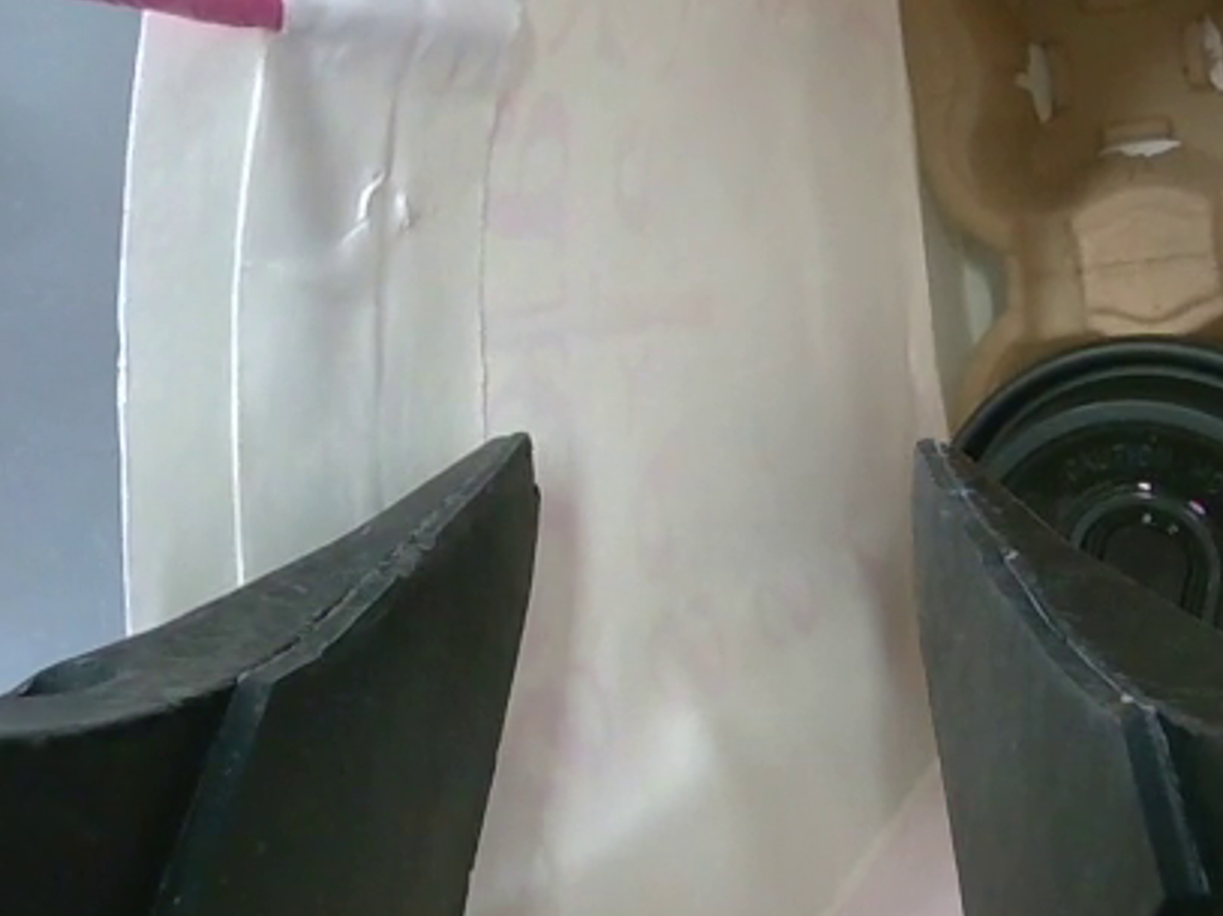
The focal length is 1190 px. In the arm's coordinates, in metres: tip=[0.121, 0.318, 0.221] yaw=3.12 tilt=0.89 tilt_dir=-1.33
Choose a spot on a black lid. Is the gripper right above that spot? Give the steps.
Black lid: pixel (1188, 464)
Spot straight below the gripper: (935, 385)
Gap right in the picture ≈ 0.058 m
Gap up in the picture ≈ -0.008 m
Picture right, in the arm's axes = (cos(yaw), sin(yaw)) = (cos(3.12), sin(3.12)) = (-1.000, 0.022)
Picture up, in the arm's axes = (-sin(yaw), cos(yaw)) = (-0.022, -1.000)
Move = gap right × picture right + gap up × picture up = 0.058 × (-1.000, 0.022) + (-0.008) × (-0.022, -1.000) = (-0.058, 0.009) m
New position = tip + move = (0.121, 0.318) + (-0.058, 0.009) = (0.063, 0.327) m
Distance to move = √((-0.058)² + 0.009²) = 0.059 m
Lined up (within 0.02 m)? 0.059 ≥ 0.02, so no
